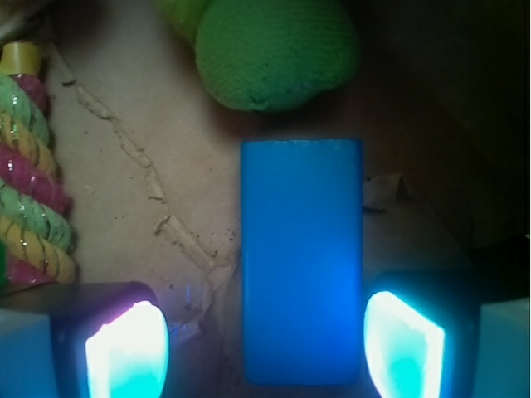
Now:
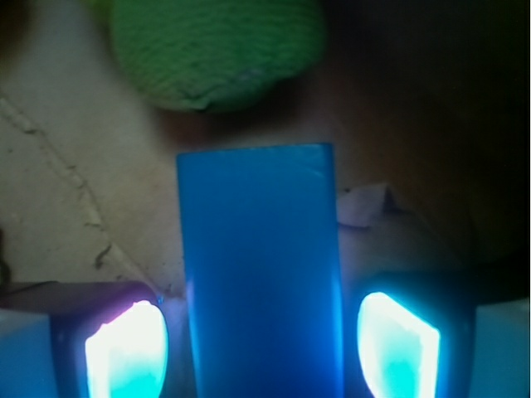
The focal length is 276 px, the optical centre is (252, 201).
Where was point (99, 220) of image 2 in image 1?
[161, 195]
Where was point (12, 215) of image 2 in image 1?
[86, 186]
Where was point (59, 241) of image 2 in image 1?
[127, 210]
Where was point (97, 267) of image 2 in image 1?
[156, 234]
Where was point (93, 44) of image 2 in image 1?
[162, 48]
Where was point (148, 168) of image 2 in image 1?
[204, 154]
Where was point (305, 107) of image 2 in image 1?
[335, 112]
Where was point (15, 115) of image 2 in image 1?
[92, 103]
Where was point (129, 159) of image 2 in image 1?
[188, 146]
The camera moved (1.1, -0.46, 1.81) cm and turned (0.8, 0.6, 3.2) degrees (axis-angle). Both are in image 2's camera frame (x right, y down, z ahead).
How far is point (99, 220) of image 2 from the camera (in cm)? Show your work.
In image 1: (161, 195)
Lens distortion: small
Corrected for the turn = (161, 195) rotated by (-0.8, -0.6, -3.2) degrees = (158, 204)
Disparity in x = 158 - 99 = 59 px
Pixels from centre = 158 - 252 = -94 px
Depth = (focal length × move right - pixels from centre × move ahead) / disparity = (276 × 1.1 - (-94) × 1.81) / 59 = (303.6 - (-170.14)) / 59 = 473.74 / 59 = 8.0 cm
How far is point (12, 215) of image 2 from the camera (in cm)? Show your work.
In image 1: (86, 186)
Lens distortion: too large to triangulate
Estimated depth ≈ 7.2 cm
